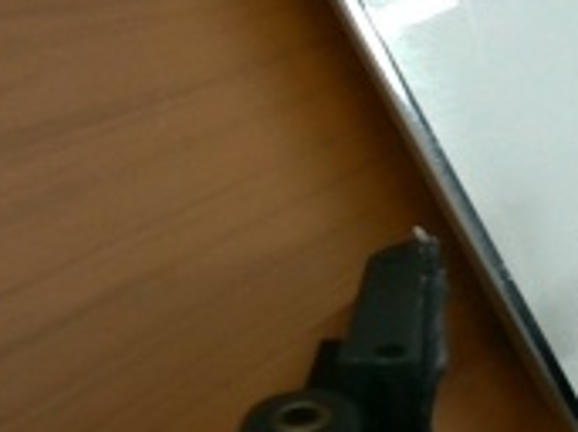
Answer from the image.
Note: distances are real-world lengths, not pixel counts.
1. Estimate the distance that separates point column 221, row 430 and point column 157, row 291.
Approx. 0.8 in.
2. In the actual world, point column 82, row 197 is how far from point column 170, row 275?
Approx. 0.6 in.
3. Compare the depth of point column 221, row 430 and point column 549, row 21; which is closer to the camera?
Point column 221, row 430.
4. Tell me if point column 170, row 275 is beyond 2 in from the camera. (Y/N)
Y.
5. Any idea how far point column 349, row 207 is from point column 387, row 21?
Approx. 1.3 in.
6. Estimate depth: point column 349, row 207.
Approx. 4.5 in.
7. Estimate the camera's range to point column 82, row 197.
Approx. 4.2 in.
